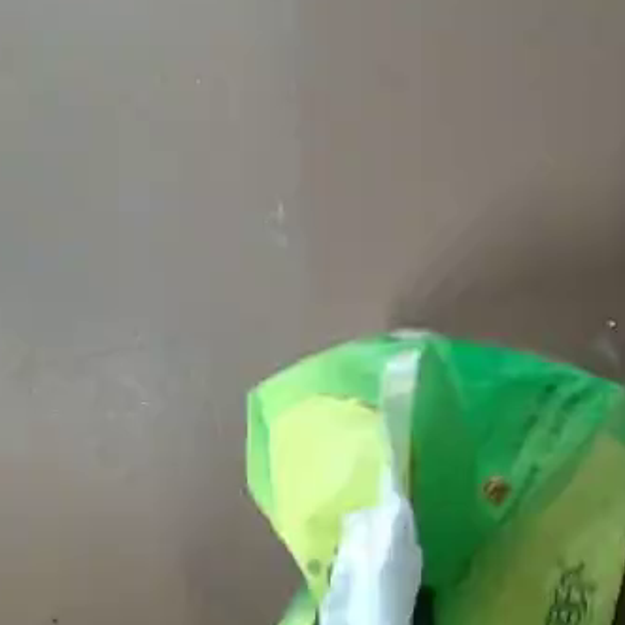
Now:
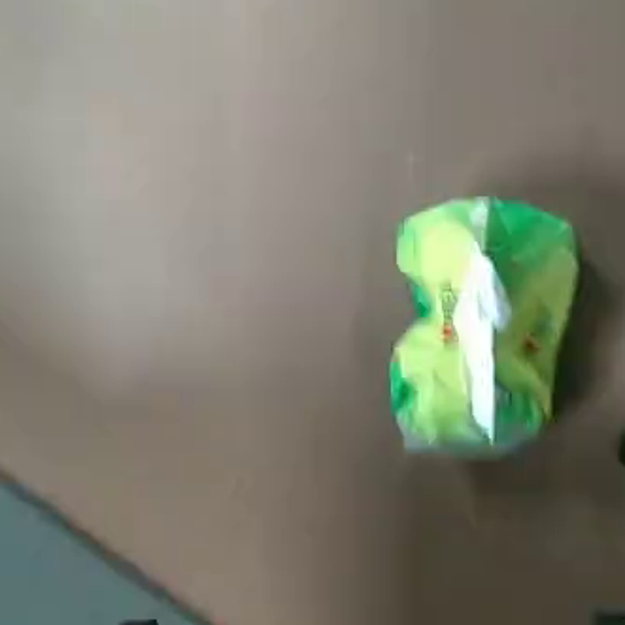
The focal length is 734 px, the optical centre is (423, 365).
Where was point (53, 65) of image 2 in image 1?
out of view
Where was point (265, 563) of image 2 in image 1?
out of view
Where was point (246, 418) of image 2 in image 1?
out of view
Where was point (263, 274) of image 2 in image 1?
[10, 456]
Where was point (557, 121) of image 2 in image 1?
[582, 136]
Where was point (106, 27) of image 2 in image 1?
out of view
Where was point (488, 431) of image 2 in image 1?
out of view
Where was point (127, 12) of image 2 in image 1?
out of view
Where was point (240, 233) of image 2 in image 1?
out of view
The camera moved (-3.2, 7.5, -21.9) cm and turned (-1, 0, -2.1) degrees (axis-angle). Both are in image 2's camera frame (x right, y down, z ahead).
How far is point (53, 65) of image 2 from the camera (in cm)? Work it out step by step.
In image 1: out of view, so can't triangulate
Estimated depth: about 44.1 cm
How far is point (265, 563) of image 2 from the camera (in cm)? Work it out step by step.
In image 1: out of view, so can't triangulate
Estimated depth: about 47.9 cm
